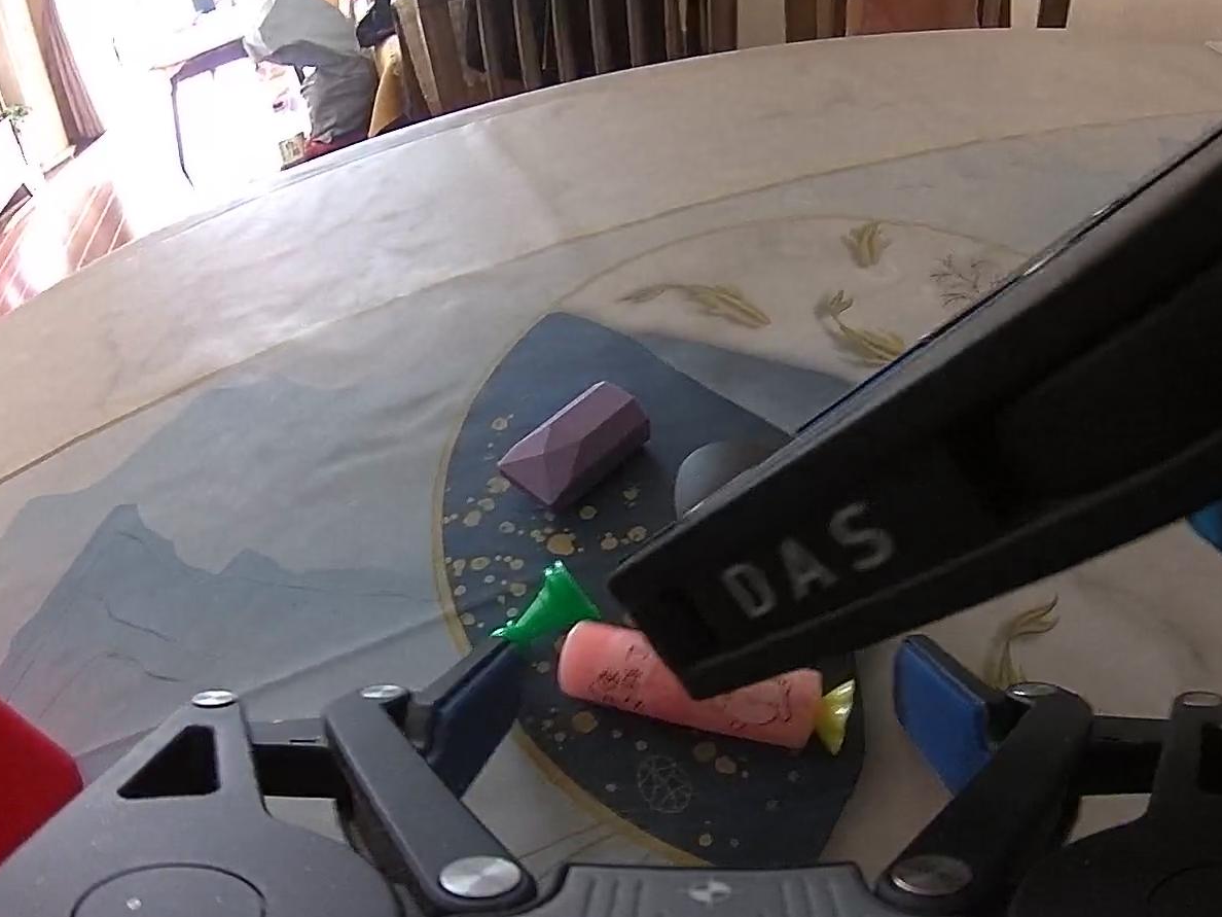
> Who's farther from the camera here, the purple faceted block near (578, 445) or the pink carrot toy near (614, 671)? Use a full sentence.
Checking the purple faceted block near (578, 445) against the pink carrot toy near (614, 671), the farther from the camera turns out to be the purple faceted block.
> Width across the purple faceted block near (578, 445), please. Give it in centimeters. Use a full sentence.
The width of the purple faceted block near (578, 445) is 2.1 centimeters.
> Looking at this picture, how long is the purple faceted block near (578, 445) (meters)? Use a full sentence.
A ruler laid along the purple faceted block near (578, 445) would read about 0.038 meters.
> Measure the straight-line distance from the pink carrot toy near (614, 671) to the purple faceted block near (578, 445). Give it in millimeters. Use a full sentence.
As the crow flies, the pink carrot toy near (614, 671) to the purple faceted block near (578, 445) is 64 millimeters.
